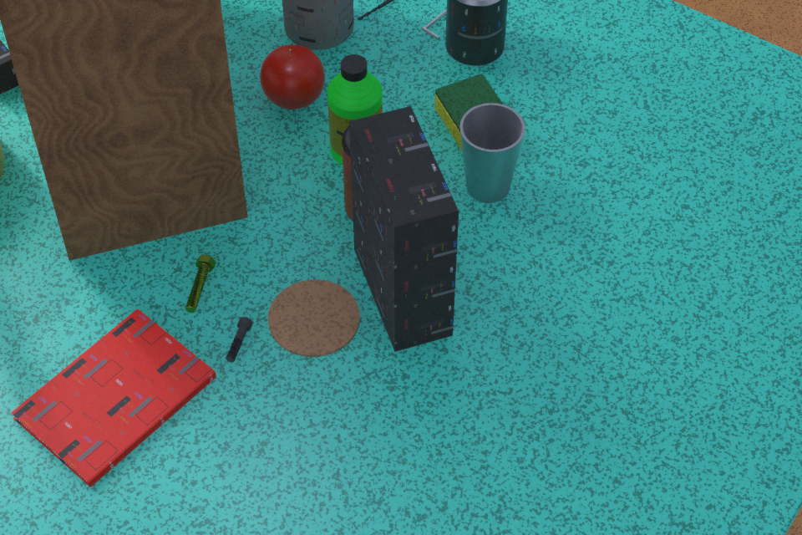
**Question:** how far apart the box at x=403, y=227 and the bolt at x=239, y=338
I need it in m. A rough figure will do. Tell me briefly.
**Answer:** About 0.3 metres, straight-line.

**Question:** Determine whether the box at x=403, y=227 is located at a distance greater than 0.81 metres from the camera. True or false?
**Answer:** true

**Question:** Please tell me the depth of the book at x=114, y=396 as seen from the camera. I need it in m. A rough figure will do. Tell me briefly.
**Answer:** Roughly 1.6 metres.

**Question:** What distance is the bolt at x=239, y=338 from the camera at? I need it in m. A rough figure will do. Answer in a sentence.
**Answer:** I'd estimate 1.7 metres.

**Question:** From where this photo was taken, how far away is the coaster at x=313, y=318? I need it in m. A rough figure will do. Tell me briefly.
**Answer:** 1.7 metres.

**Question:** Between the coaster at x=313, y=318 and the book at x=114, y=396, how far is it? I need it in m. A rough figure will do. Tell me briefly.
**Answer:** About 0.2 metres, straight-line.

**Question:** Work out how much farther pixel x=389, y=4 lies from the camera than pixel x=614, y=436 does. I need it in m. A rough figure will do. Tell me briefly.
**Answer:** Just about 0.4 metres.

**Question:** Pixel x=286, y=369 is how far from the camera? I need it in m. A rough figure will do. Tell me briefly.
**Answer:** Estimated at 1.7 metres.

